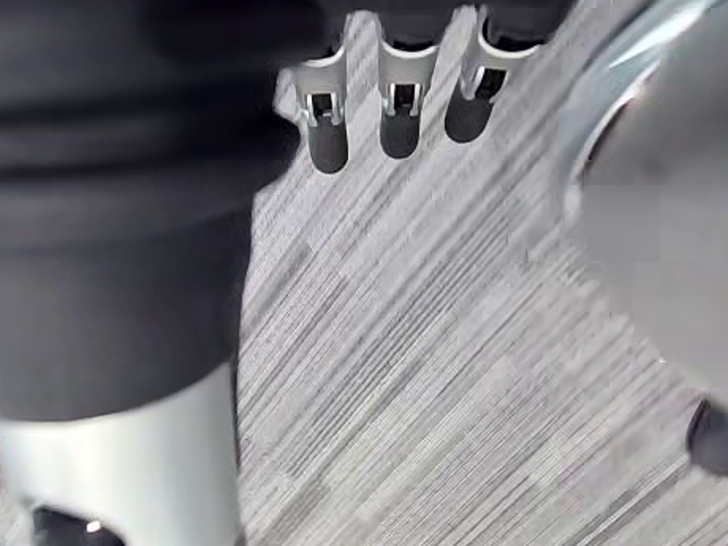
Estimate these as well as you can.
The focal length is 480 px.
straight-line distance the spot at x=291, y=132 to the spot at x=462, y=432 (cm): 59
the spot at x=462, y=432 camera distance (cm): 60
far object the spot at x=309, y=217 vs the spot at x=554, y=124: spot at x=309, y=217
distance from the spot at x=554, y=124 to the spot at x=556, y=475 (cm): 40
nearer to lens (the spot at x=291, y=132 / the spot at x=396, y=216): spot at x=291, y=132
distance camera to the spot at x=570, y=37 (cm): 50
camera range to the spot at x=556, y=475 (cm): 57
